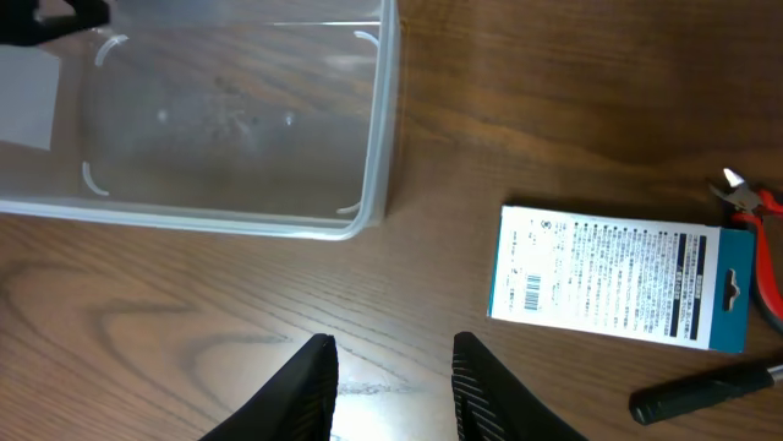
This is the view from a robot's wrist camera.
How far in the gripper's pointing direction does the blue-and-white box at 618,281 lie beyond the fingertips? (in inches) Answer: 5.5 in.
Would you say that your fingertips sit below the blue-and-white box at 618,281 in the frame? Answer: Yes.
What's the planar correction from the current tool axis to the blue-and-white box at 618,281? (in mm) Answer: Right 145 mm and down 69 mm.
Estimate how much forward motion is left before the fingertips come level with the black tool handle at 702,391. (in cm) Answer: 11.1 cm.
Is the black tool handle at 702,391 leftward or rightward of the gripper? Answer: Right.
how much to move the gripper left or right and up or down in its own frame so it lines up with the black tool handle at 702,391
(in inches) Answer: Right 7.8 in and down 5.2 in.
